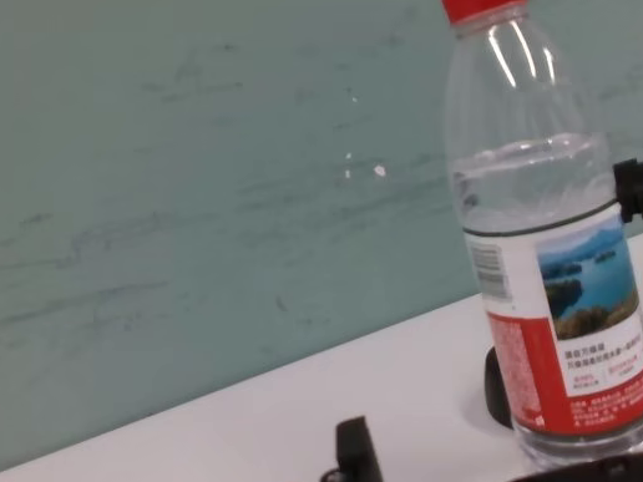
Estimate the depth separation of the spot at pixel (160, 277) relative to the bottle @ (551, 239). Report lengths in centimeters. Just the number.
26.7

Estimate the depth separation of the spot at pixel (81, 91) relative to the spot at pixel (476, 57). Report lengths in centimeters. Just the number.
22.5

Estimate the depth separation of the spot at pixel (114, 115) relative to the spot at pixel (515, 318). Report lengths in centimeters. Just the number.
22.6

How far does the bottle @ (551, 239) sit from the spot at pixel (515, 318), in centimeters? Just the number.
3.7

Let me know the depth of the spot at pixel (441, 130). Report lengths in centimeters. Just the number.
59.4

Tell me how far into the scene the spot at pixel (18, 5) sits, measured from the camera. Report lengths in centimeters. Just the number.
50.1

